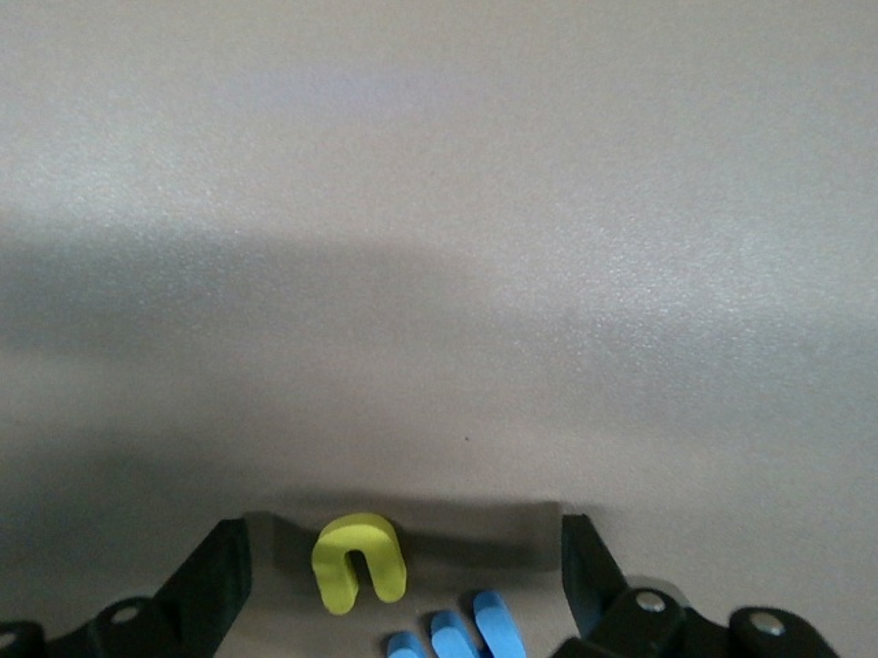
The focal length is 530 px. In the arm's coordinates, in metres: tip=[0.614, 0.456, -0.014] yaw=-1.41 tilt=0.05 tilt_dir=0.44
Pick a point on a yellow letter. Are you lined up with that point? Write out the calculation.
Yellow letter: at (358, 532)
Where the gripper would land: (407, 524)
Offset right in the image ≈ -0.011 m
Offset up in the image ≈ 0.006 m
Image right, in the arm's axes = (cos(yaw), sin(yaw)) = (cos(-1.41), sin(-1.41)) = (0.160, -0.987)
Image up, in the arm's axes = (-sin(yaw), cos(yaw)) = (0.987, 0.160)
Move = offset right × image right + offset up × image up = -0.011 × (0.160, -0.987) + 0.006 × (0.987, 0.160) = (0.004, 0.012) m
Goal = tip + move = (0.614, 0.456) + (0.004, 0.012) = (0.618, 0.468) m
Length of the move = √(0.004² + 0.012²) = 0.013 m
Lined up (within 0.02 m)? 0.013 < 0.02, so yes
